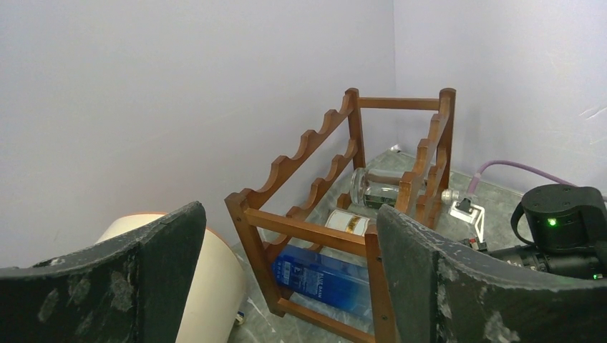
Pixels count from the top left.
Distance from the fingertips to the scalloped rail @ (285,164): 35.8 cm.
